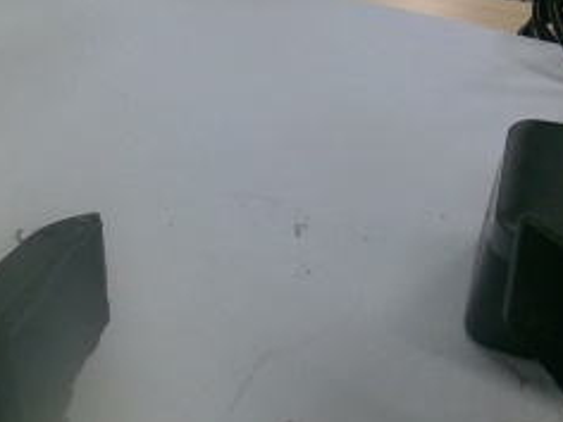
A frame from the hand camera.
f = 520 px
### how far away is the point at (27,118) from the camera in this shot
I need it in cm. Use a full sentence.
Measured from the camera, the point at (27,118) is 31.9 cm away.

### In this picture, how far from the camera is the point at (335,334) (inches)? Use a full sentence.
The point at (335,334) is at a depth of 7.5 in.

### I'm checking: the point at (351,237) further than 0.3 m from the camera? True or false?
false

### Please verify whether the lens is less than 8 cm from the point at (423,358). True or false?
false

